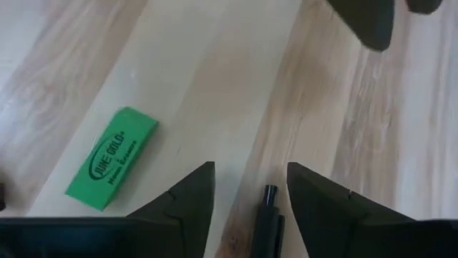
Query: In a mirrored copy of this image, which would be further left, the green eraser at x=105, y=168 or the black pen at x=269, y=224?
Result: The black pen
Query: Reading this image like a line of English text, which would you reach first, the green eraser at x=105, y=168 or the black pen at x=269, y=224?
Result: The green eraser
